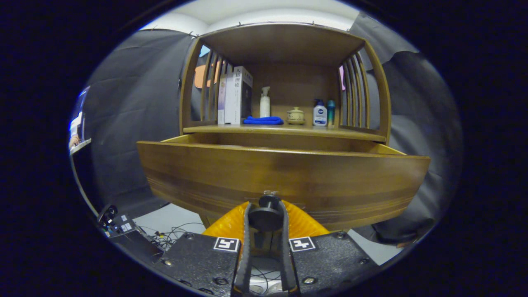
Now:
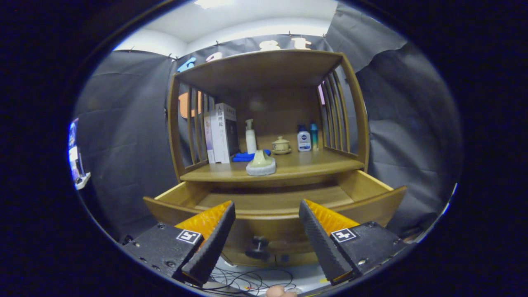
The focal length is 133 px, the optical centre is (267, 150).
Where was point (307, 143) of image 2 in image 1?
[323, 118]
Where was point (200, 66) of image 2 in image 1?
[225, 30]
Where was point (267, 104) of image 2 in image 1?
[286, 76]
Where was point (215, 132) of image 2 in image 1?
[230, 93]
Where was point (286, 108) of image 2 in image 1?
[306, 82]
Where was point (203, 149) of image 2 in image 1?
[214, 110]
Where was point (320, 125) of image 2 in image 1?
[338, 104]
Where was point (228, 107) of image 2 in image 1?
[246, 72]
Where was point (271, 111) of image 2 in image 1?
[290, 82]
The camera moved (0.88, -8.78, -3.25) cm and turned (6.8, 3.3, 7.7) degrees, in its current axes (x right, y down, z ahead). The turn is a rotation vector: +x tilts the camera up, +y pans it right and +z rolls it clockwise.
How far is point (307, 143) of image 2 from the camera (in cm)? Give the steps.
In image 1: (323, 118)
Lens distortion: too large to triangulate
Depth ≈ 59.3 cm
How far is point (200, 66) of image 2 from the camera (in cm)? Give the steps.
In image 1: (225, 30)
Lens distortion: too large to triangulate
Depth ≈ 30.2 cm
